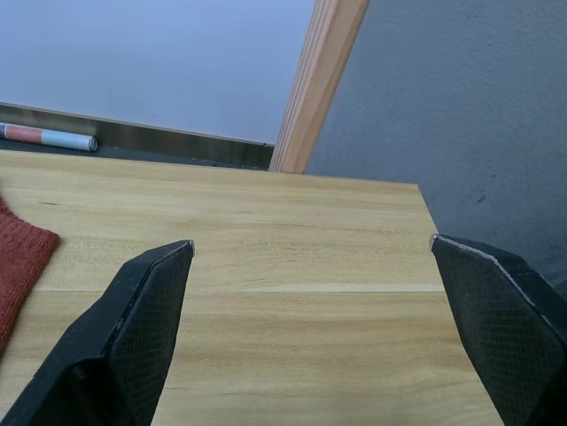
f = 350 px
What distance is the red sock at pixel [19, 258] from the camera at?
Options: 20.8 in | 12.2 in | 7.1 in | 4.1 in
7.1 in
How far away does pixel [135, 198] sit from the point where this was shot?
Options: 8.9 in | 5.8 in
8.9 in
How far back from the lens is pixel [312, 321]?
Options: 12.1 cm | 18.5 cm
18.5 cm
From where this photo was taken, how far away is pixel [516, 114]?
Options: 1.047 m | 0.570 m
0.570 m
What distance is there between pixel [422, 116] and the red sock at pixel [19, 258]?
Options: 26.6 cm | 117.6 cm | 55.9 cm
55.9 cm
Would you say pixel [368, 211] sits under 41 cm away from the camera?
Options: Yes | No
Yes
